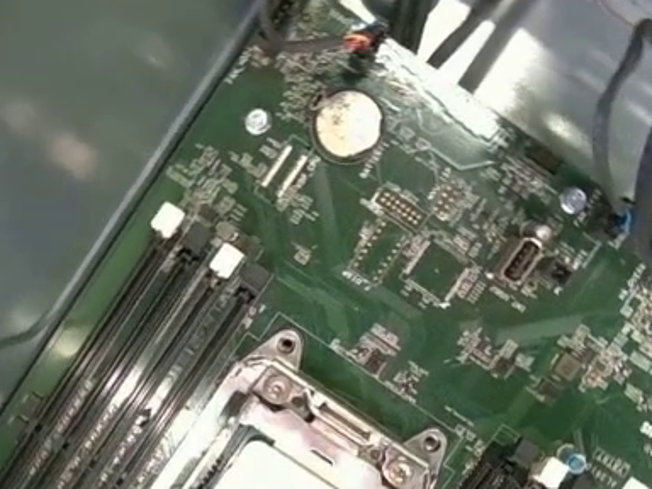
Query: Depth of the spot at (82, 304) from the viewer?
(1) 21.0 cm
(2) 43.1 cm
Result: (1) 21.0 cm
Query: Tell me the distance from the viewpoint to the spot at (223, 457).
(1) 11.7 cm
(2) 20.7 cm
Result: (2) 20.7 cm
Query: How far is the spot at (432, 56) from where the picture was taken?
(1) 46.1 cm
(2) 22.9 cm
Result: (2) 22.9 cm
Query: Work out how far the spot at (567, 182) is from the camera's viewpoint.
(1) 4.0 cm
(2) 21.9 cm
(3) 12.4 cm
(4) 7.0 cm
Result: (2) 21.9 cm
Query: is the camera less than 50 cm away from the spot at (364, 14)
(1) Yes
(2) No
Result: (1) Yes
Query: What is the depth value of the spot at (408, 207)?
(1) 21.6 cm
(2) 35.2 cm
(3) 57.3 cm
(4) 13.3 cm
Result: (1) 21.6 cm
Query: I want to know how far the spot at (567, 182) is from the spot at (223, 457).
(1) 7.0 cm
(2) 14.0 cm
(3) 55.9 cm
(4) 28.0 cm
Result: (2) 14.0 cm
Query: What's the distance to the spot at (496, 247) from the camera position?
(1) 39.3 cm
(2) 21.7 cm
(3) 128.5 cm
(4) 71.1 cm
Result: (2) 21.7 cm
